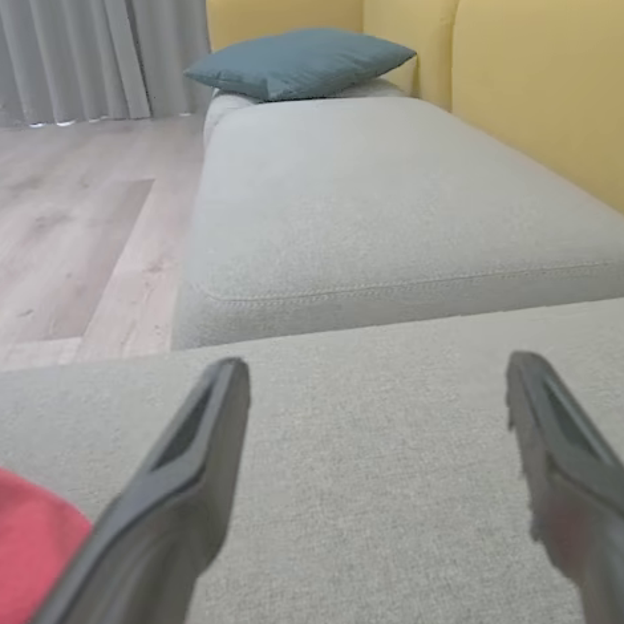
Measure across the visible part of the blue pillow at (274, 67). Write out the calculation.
Physical size: about 64.6 cm
Endpoints: (186, 76), (415, 53)
Size in pixels = sqrt((415 - 186)^2 + (76 - 53)^2) = 230 px
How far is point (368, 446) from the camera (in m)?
0.35
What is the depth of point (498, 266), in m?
0.68
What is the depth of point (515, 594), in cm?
26.4
